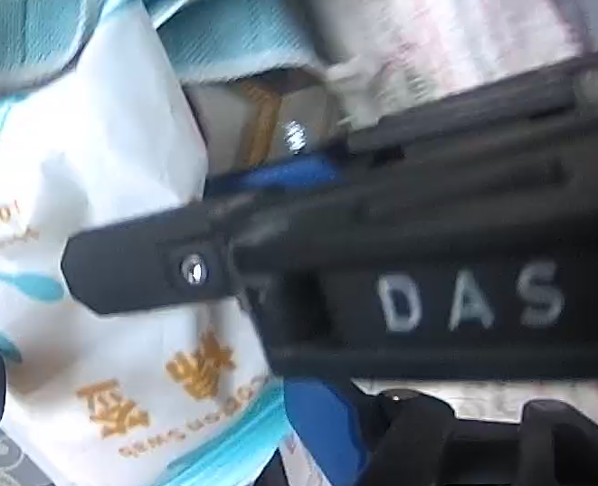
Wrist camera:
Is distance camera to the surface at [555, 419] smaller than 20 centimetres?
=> Yes
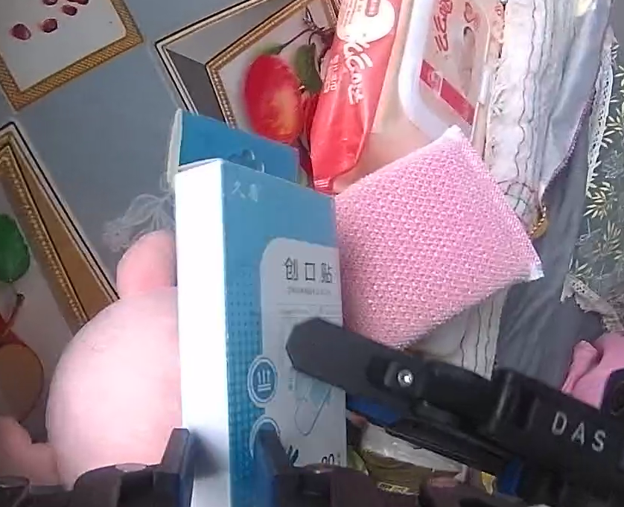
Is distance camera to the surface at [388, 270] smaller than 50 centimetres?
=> Yes
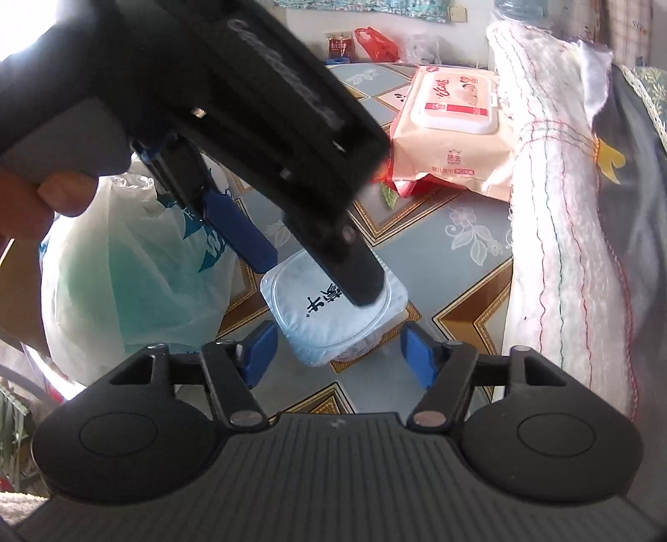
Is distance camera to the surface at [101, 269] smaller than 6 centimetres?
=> No
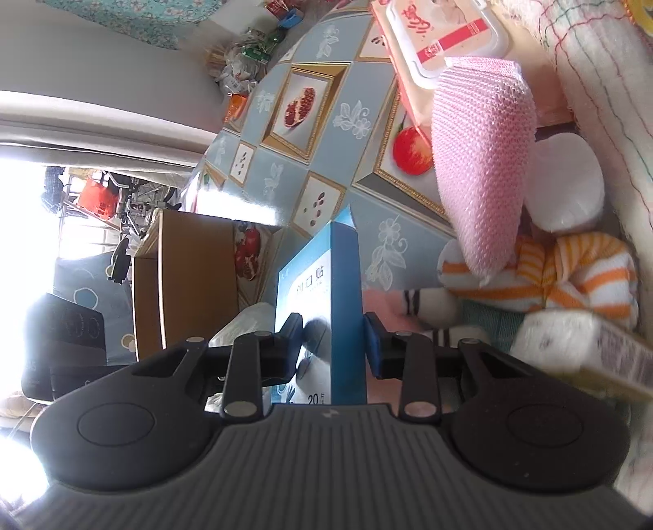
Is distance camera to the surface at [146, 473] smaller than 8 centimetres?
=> Yes
